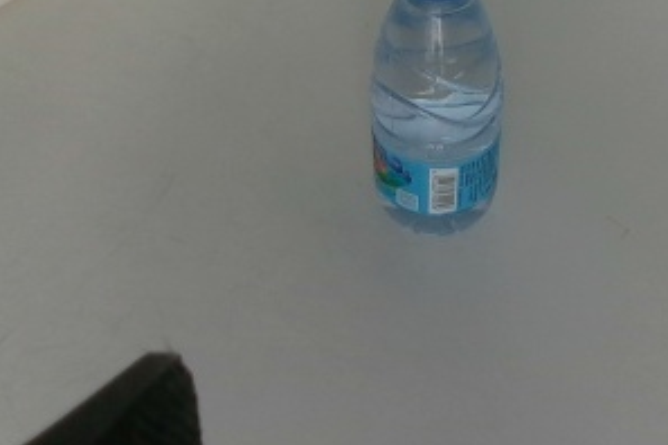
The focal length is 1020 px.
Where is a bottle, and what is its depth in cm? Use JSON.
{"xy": [437, 84], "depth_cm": 44.7}
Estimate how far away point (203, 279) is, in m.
0.512
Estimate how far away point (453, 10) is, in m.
0.430
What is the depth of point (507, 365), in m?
0.485
